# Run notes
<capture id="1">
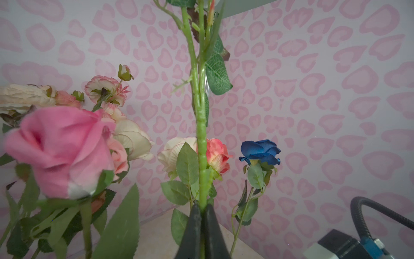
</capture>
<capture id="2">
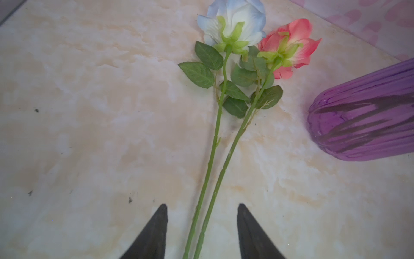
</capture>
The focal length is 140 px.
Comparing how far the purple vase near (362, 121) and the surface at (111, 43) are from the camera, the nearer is the purple vase near (362, 121).
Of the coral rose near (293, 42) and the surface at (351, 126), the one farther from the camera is the coral rose near (293, 42).
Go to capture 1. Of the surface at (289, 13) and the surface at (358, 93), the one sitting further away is the surface at (289, 13).
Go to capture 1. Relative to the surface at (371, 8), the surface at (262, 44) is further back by 7.8 inches.
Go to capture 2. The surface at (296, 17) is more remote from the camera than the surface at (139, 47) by 3.2 inches.
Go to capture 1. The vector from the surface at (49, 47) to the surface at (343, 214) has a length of 37.6 inches.
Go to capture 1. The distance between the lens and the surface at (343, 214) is 17.7 inches.
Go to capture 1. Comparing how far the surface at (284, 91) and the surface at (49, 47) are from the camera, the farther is the surface at (284, 91).
